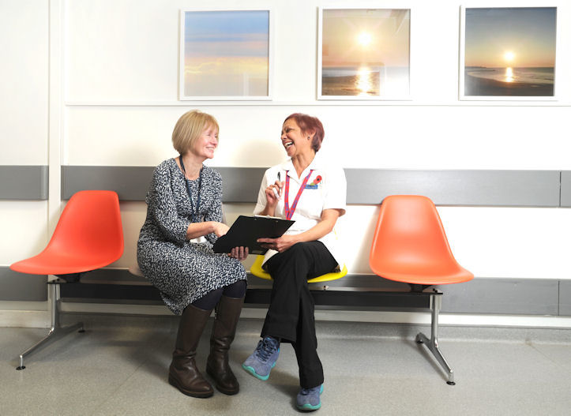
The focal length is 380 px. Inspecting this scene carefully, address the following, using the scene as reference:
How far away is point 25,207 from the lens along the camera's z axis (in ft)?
9.06

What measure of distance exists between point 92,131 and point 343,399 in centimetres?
239

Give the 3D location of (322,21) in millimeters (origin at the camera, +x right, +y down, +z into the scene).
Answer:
(253, -1268, 2611)

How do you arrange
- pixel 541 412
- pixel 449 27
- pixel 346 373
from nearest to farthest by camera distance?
pixel 541 412 < pixel 346 373 < pixel 449 27

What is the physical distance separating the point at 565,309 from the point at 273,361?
6.73 ft

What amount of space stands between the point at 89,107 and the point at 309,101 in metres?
1.56

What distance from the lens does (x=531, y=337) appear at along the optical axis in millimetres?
2562

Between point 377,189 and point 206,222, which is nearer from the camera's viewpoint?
point 206,222

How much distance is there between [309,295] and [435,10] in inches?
82.6

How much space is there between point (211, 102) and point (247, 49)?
439 millimetres

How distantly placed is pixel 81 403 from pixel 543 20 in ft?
11.5

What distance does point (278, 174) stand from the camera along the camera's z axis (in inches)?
92.3

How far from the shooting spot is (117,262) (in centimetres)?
277

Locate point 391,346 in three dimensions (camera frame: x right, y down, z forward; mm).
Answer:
(686, 896, 2488)

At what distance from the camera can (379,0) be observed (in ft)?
8.54

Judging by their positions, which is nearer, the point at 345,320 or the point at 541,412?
the point at 541,412

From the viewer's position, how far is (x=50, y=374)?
80.7 inches

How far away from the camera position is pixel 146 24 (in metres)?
2.69

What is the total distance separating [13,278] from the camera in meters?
2.71

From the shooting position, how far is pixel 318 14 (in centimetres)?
261

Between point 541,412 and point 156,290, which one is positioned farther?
point 156,290

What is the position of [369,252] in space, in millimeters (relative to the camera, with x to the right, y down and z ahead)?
(587, 316, 2691)

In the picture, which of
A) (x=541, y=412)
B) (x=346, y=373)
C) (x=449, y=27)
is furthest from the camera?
(x=449, y=27)
